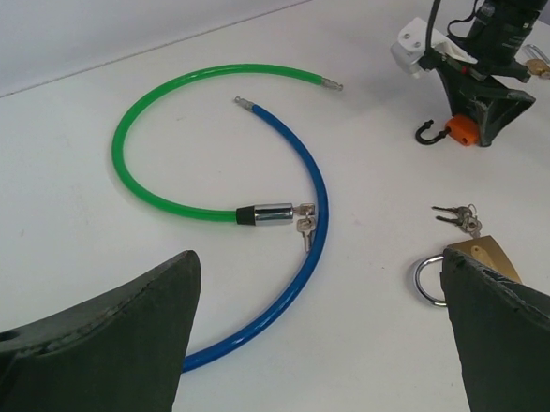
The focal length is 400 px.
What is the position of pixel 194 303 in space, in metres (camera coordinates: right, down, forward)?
(-0.028, 0.034, 0.145)

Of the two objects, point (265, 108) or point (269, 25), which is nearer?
point (265, 108)

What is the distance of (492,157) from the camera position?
477 millimetres

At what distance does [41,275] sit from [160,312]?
0.356 m

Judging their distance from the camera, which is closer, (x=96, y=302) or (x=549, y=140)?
(x=96, y=302)

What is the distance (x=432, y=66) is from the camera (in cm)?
38.8

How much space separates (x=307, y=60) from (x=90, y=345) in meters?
0.607

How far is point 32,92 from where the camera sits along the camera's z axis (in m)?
0.601

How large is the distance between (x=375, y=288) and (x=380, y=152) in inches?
7.47

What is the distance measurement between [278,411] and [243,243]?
0.164 metres

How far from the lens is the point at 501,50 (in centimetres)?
39.2

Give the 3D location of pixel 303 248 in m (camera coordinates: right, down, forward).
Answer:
(0.030, 0.044, 0.412)

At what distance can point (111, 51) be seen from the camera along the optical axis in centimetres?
65.2

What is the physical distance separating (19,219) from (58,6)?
30.8cm

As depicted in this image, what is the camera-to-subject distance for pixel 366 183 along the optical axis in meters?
0.462

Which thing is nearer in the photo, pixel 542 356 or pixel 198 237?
pixel 542 356

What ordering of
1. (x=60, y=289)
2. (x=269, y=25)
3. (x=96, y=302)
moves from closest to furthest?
1. (x=96, y=302)
2. (x=60, y=289)
3. (x=269, y=25)

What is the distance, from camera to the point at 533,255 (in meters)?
0.387

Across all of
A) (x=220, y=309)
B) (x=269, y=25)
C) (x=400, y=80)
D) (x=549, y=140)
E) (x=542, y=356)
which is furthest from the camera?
(x=269, y=25)

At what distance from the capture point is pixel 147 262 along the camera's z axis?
16.30 inches

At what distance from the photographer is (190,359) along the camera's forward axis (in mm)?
344

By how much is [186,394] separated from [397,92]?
465mm

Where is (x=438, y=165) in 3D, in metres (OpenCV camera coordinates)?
(0.199, -0.050, 0.473)
